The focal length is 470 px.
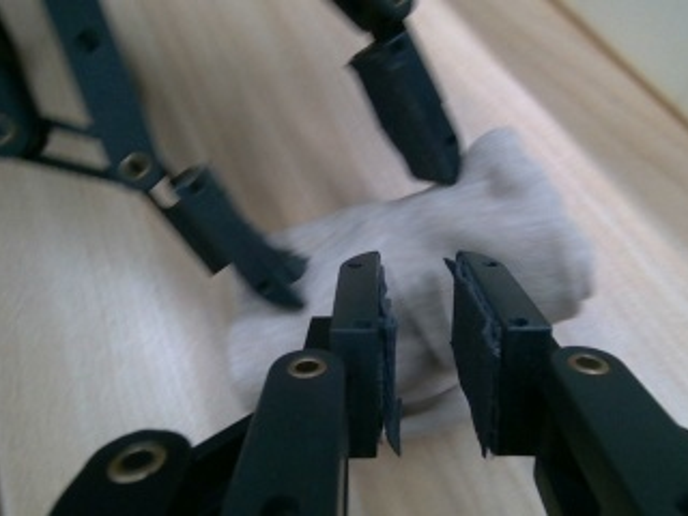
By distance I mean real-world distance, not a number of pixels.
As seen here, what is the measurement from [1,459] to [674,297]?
0.20m

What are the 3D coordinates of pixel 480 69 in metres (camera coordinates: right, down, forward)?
(0.056, -0.077, 0.186)

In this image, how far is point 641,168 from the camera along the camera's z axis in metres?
0.16

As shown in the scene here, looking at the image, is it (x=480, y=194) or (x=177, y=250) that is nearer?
(x=480, y=194)

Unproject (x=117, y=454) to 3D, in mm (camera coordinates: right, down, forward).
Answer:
(-26, 22, 55)

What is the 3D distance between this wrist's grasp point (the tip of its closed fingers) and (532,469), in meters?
0.06

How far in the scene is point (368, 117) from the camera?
178mm

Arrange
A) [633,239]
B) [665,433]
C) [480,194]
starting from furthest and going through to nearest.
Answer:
[633,239], [480,194], [665,433]

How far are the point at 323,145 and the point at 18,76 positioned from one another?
0.10 m

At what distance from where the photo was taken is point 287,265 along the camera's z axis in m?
0.12

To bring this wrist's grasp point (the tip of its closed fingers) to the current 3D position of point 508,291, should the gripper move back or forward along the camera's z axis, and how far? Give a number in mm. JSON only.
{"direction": "back", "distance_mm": 37}

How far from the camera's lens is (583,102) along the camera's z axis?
6.92 inches

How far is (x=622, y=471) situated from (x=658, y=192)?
0.479ft

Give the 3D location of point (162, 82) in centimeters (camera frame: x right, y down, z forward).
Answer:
(-7.2, -7.0, 19.2)

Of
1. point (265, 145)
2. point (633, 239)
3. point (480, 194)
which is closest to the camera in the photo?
point (480, 194)

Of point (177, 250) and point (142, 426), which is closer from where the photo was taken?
point (142, 426)

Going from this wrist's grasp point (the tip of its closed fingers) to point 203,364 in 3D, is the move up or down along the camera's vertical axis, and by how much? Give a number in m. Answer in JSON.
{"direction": "down", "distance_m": 0.024}

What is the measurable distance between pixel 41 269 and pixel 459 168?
0.13 metres

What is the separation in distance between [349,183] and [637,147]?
0.11 meters

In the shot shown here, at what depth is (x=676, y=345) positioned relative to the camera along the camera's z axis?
0.432 feet

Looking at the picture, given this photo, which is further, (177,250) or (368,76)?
(177,250)

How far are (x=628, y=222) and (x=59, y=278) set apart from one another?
188 mm

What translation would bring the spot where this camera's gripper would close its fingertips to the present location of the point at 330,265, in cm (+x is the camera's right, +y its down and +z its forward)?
(-2.0, -0.5, 0.2)

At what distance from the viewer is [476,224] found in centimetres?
9.4

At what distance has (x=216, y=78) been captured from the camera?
0.19 m

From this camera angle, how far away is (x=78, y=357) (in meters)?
0.14

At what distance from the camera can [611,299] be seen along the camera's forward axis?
5.49 inches
